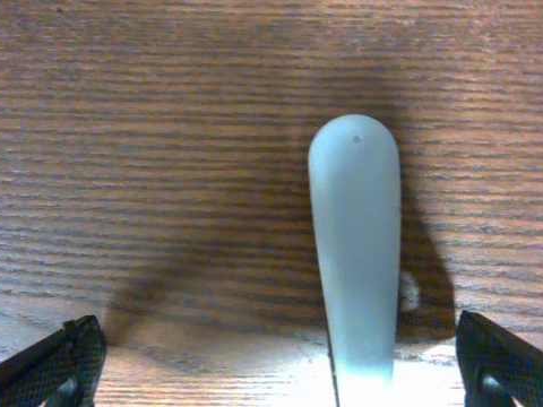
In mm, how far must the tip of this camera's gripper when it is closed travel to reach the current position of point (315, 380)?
20

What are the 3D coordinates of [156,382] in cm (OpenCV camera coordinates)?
(-3.1, 4.9, 9.9)

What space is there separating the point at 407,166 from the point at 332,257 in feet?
0.102

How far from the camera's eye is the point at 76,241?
0.310ft

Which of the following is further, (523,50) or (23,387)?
(523,50)

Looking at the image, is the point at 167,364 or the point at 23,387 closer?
the point at 23,387

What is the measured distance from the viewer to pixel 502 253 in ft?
0.325

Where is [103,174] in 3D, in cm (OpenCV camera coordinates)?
(-4.3, -0.7, 9.3)

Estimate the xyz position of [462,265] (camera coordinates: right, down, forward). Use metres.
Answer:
(0.052, 0.017, 0.099)

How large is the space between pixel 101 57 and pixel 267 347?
86 mm

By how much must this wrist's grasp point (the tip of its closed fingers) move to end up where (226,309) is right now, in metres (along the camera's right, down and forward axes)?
(-0.011, -0.006, 0.003)

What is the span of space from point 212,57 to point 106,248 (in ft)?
0.183

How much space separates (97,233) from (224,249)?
1.30 inches

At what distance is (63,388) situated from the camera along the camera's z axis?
0.264 ft

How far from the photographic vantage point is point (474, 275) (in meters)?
0.100

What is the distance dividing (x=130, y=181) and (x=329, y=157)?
50mm

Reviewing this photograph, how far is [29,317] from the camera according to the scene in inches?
3.79

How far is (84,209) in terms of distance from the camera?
0.094 metres

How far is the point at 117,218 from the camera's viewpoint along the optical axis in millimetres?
94

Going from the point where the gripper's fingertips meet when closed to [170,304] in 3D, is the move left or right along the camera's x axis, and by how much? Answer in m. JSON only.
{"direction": "left", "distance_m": 0.026}

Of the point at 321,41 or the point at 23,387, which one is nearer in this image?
the point at 23,387

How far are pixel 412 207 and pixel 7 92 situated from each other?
0.107m

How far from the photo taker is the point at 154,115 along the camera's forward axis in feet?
0.301

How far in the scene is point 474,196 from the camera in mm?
97
